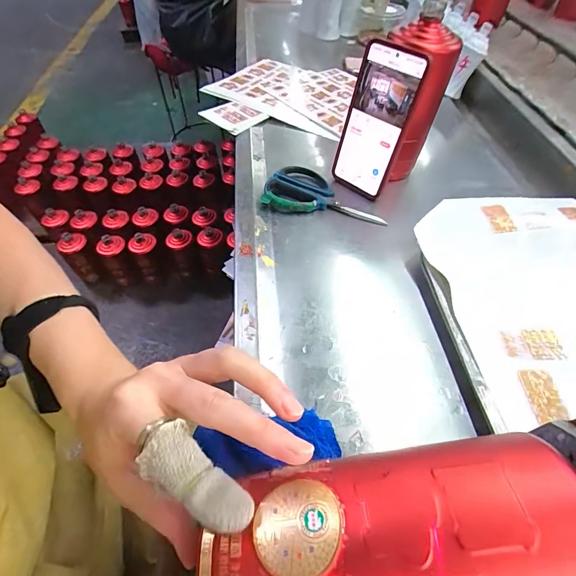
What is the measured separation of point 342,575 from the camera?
5.36 inches

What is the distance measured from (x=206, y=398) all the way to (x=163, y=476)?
39mm

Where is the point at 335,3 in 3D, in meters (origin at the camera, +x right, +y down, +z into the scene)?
(0.127, -0.764, 0.936)

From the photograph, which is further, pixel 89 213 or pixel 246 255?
pixel 89 213

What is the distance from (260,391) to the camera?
189 millimetres

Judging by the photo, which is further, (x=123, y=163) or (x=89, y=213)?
(x=123, y=163)

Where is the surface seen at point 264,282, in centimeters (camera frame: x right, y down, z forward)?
(-2.5, -0.6, 38.0)

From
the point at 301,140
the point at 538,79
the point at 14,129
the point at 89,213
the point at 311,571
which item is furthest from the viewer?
the point at 14,129

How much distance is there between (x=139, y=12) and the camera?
210.1cm

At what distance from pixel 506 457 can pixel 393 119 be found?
377mm

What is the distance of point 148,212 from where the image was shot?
3.596 feet

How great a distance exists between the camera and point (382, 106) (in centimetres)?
42.0

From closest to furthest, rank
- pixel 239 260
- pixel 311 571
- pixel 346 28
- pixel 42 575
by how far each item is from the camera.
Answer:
1. pixel 311 571
2. pixel 42 575
3. pixel 239 260
4. pixel 346 28

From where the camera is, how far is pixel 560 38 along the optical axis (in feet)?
2.94

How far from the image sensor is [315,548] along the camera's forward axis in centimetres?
14.2

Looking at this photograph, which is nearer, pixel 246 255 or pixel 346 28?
pixel 246 255

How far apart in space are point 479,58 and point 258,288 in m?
0.68

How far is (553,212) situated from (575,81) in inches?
19.24

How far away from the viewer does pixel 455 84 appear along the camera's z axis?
713 millimetres

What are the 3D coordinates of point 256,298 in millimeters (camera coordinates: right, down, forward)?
(-33, 11, 364)

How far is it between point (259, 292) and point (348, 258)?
115mm

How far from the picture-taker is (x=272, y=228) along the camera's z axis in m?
0.44

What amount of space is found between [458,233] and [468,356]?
0.560 ft
